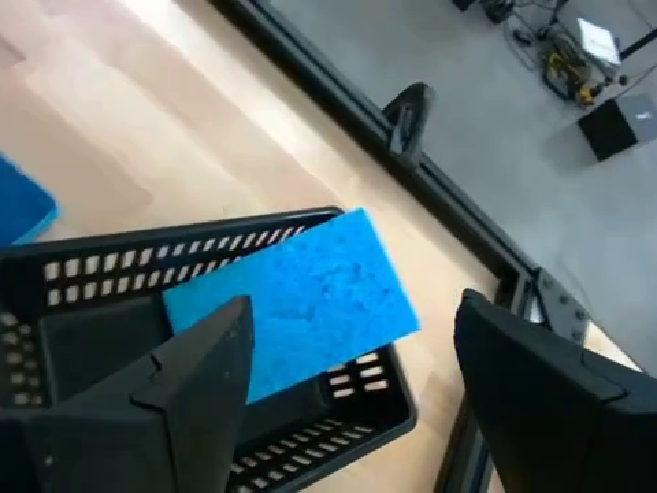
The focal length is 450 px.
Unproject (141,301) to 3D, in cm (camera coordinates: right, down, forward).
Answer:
(-9.2, 2.7, 21.7)

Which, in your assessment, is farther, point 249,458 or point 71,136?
point 71,136

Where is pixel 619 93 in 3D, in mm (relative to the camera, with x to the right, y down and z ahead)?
(1894, -994, 2914)

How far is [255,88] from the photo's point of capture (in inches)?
11.96

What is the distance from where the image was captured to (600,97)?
2843 millimetres

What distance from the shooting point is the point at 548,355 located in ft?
0.240

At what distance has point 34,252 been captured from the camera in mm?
160

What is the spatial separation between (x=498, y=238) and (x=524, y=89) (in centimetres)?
245.3

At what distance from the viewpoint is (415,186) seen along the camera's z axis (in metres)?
0.342

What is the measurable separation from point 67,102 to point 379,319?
199 millimetres

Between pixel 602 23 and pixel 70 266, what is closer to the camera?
pixel 70 266

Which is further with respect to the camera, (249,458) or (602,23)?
(602,23)

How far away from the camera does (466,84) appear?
84.91 inches

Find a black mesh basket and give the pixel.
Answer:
(22, 275)

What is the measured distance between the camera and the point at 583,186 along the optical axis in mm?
2389

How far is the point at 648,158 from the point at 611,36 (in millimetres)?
857

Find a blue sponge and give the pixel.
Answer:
(296, 301)

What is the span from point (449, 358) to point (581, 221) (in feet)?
7.459

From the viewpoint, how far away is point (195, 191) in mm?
254
